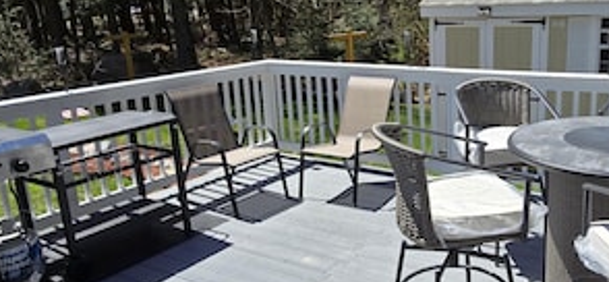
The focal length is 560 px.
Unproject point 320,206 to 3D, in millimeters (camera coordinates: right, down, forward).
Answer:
(142, 473, 4144)

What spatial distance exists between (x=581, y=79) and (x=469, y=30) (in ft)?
20.3

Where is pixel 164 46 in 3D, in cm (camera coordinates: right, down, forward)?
(-425, -301, 1888)

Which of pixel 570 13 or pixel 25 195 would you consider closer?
pixel 25 195

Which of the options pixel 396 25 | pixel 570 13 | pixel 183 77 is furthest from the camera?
pixel 396 25

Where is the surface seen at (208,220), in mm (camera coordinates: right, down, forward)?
(-624, 547, 4056)

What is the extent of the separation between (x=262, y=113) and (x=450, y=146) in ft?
5.87

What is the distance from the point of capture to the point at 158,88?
443 centimetres

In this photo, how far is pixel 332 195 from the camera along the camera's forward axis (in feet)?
14.2

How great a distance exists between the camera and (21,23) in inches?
651

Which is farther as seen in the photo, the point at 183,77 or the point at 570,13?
the point at 570,13

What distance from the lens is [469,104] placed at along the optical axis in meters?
3.70

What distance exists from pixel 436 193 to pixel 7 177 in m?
1.97

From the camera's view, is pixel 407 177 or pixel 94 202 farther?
pixel 94 202

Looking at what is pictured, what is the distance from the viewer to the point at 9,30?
1433cm

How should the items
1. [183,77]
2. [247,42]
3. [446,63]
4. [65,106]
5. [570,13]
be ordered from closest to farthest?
[65,106] < [183,77] < [570,13] < [446,63] < [247,42]

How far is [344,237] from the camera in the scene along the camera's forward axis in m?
3.57

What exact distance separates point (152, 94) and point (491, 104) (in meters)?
2.49

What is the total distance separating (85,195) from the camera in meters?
4.25

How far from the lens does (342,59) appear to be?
15.0 meters

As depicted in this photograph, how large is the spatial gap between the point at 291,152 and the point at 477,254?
293cm

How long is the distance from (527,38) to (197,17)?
15.6 m

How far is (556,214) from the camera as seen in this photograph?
2.20 meters
